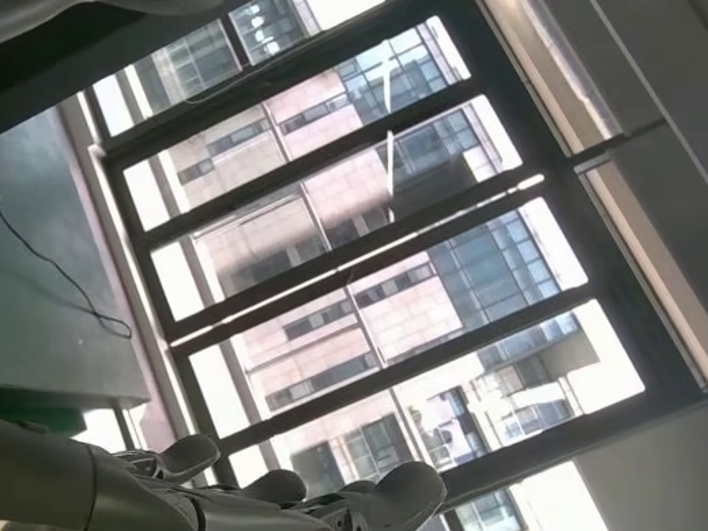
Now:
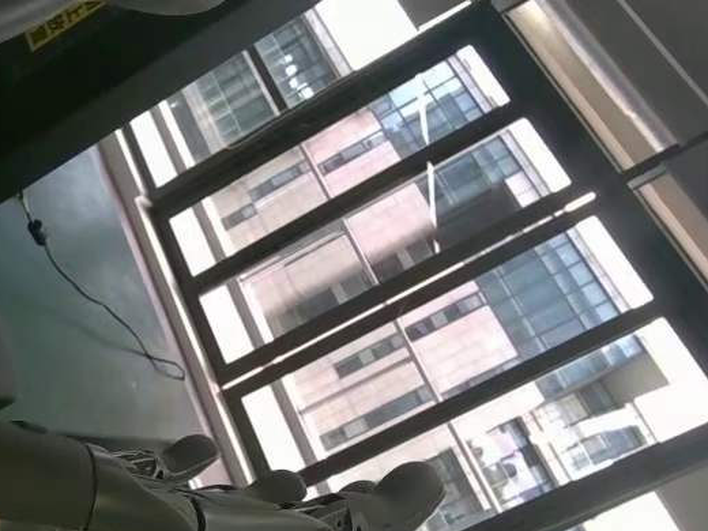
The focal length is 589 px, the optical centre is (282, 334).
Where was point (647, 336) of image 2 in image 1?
[582, 316]
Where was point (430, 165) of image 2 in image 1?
[391, 134]
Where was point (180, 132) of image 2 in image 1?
[138, 79]
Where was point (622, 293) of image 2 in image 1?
[564, 272]
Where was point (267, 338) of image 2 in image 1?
[218, 297]
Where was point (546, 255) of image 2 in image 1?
[497, 230]
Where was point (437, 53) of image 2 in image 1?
[405, 21]
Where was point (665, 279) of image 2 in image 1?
[600, 263]
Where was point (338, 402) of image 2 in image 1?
[286, 363]
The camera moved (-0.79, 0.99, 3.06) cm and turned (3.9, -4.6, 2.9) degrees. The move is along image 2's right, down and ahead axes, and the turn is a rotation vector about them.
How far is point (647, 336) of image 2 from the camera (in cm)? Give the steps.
Match in image 1: (582, 316)
Lens distortion: small
Corrected for the turn = (582, 316) rotated by (-3.9, 4.6, -2.9) degrees = (644, 339)
Shift in x = 644 - 647 = -3 px, too small to triangulate
Depth by eye ~ 280.0 cm
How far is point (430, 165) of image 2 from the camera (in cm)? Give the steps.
Match in image 1: (391, 134)
Lens distortion: small
Corrected for the turn = (391, 134) rotated by (-3.9, 4.6, -2.9) degrees = (429, 168)
Shift in y = 168 - 165 = 3 px, too small to triangulate
Depth by eye ~ 326.0 cm
